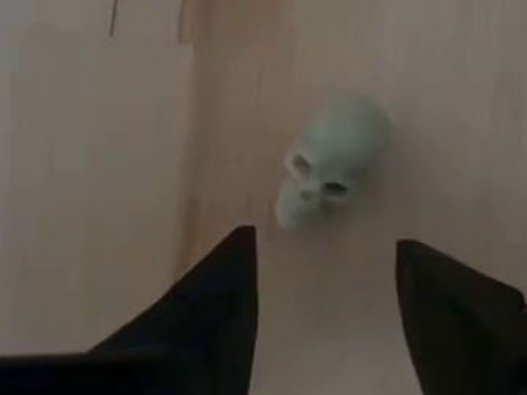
For the fingertips to be even with the pale whitish skull trinket at pixel (329, 179), the arm must advance 1.6 cm.
The TCP must translate sideways to align with the pale whitish skull trinket at pixel (329, 179), by 0.4 cm left.
The up/down move of the end effector in its own frame that lines it up with the pale whitish skull trinket at pixel (329, 179) is 1.5 cm up.
